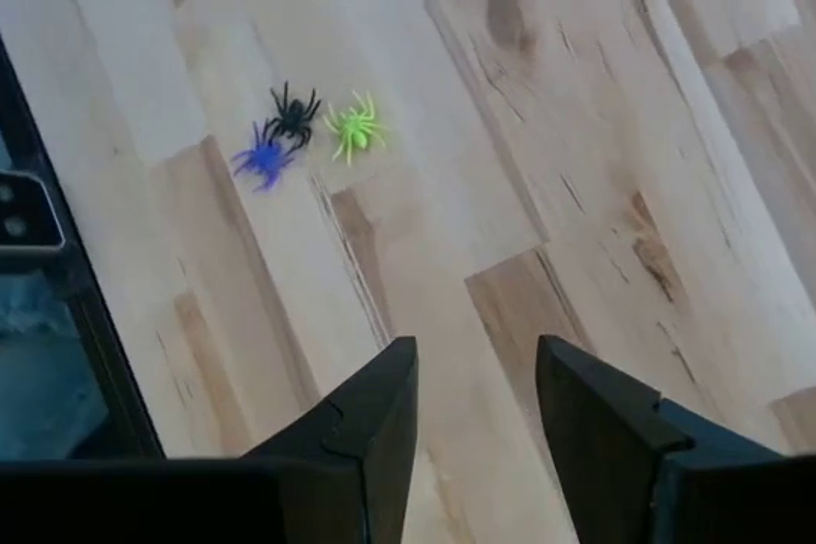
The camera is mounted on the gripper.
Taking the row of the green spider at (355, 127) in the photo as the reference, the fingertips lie below it.
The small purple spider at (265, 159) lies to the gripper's left.
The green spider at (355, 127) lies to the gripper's left.
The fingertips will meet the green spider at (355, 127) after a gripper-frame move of 5.0 cm left, 3.8 cm up and 15.2 cm forward.
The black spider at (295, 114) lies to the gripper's left.
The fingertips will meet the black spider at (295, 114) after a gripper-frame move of 8.1 cm left, 4.4 cm up and 16.1 cm forward.
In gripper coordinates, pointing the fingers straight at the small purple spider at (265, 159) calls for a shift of 9.8 cm left and 2.2 cm up.
